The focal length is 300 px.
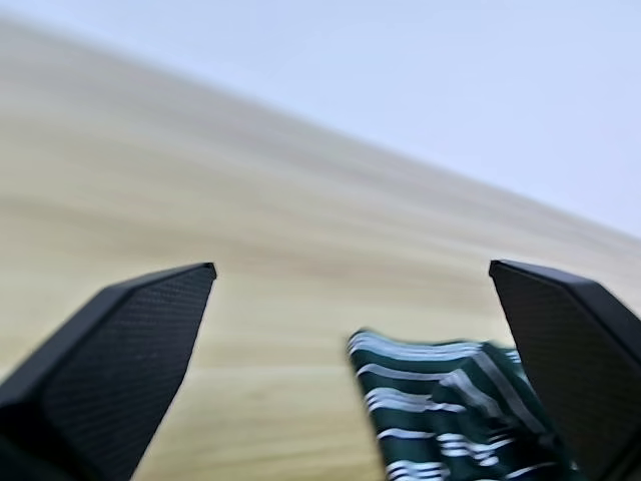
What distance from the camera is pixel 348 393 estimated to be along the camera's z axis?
0.191 meters

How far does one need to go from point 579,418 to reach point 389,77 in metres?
0.516

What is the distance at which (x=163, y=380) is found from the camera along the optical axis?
7.1 cm

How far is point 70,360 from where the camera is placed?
0.154 feet

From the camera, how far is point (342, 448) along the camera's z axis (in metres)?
0.169

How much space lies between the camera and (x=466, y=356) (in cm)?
23.8

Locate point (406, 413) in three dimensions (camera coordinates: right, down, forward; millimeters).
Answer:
(53, 100, 196)

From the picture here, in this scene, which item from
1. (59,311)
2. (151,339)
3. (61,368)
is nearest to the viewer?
(61,368)

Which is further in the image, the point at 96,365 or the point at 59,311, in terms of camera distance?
the point at 59,311

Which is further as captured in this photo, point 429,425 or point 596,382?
point 429,425

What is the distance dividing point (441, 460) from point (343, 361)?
8.0 cm

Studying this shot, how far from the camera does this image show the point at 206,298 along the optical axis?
0.303 ft

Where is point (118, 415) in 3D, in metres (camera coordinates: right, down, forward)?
(-0.039, 0.030, 0.058)

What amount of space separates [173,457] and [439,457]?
148 mm

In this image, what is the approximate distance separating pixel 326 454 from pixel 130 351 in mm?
142

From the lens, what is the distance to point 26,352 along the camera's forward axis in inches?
5.64

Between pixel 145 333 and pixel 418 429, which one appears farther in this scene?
pixel 418 429

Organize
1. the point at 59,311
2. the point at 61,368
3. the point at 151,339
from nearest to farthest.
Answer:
1. the point at 61,368
2. the point at 151,339
3. the point at 59,311

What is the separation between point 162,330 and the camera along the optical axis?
7.0 cm

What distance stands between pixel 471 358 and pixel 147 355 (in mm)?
236

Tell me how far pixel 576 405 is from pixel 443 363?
18.1cm

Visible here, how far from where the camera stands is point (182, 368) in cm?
8.0

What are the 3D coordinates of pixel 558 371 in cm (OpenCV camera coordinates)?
(5.1, 2.4, 6.6)
